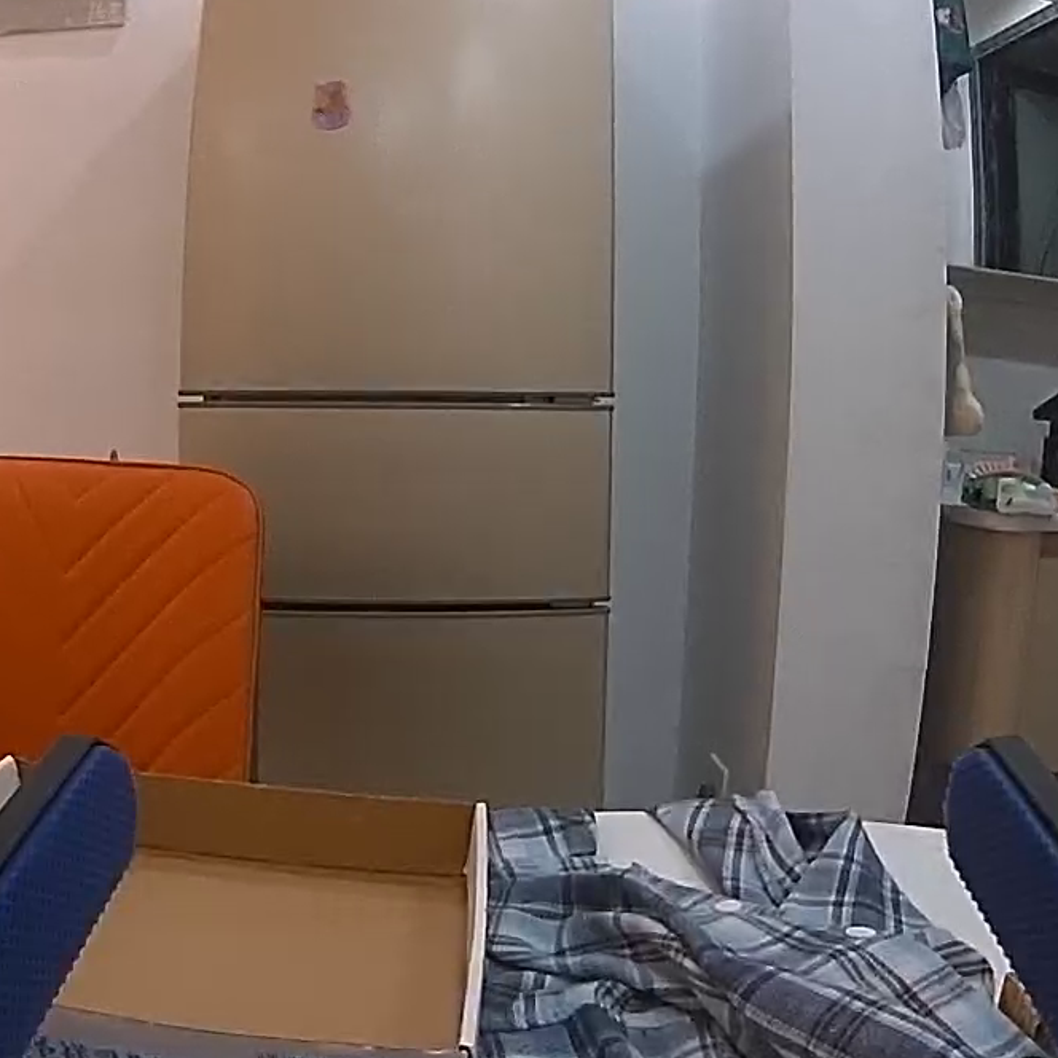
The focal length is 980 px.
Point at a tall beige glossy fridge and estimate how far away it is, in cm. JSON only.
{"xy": [397, 300], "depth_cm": 112.3}
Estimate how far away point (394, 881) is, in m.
0.42
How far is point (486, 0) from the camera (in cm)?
111.6
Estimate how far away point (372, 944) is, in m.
0.37
